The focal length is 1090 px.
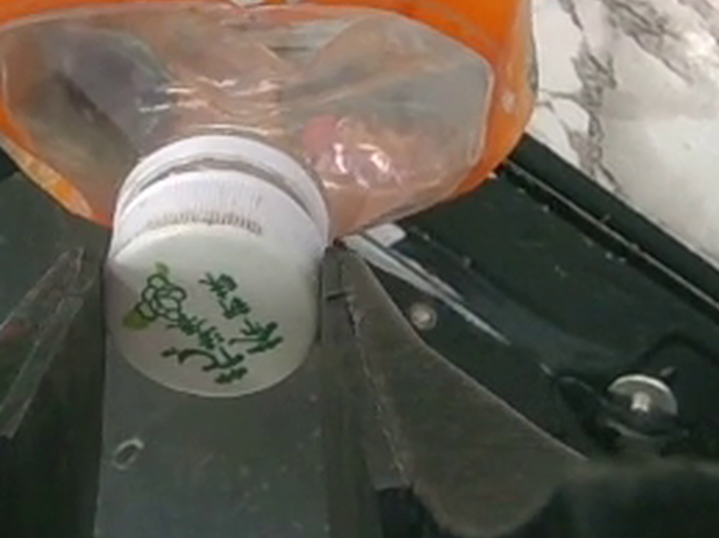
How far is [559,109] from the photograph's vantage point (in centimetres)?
43.2

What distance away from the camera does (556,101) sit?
431mm

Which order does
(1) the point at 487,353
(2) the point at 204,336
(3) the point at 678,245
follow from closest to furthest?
(2) the point at 204,336 → (3) the point at 678,245 → (1) the point at 487,353

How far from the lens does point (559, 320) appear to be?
476 mm

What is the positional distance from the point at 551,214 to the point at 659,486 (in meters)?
0.43

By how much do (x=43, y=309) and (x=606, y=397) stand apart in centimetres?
38.9

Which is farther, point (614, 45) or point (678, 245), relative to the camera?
point (678, 245)

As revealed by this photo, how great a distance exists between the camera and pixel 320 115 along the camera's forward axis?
0.567 ft

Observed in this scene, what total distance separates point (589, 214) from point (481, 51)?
0.904 ft

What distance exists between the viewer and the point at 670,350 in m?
0.46

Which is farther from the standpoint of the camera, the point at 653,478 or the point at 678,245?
the point at 678,245

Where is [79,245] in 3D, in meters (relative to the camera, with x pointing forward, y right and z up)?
(0.538, -0.140, 0.012)

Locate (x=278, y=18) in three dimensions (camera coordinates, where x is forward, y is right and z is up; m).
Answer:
(0.176, -0.013, 0.041)

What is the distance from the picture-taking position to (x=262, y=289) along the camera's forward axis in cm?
13.8

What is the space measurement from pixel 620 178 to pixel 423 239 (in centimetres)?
8.8

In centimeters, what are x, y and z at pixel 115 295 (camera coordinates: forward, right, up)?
(12.1, -2.7, -0.3)

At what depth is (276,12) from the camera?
176 mm

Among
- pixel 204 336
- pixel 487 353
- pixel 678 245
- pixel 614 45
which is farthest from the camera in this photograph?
pixel 487 353

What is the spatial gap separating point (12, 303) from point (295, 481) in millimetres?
174

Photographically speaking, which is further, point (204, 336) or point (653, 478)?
point (204, 336)

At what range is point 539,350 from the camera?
48.5cm

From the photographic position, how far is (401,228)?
0.48 metres

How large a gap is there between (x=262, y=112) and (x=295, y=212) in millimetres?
33
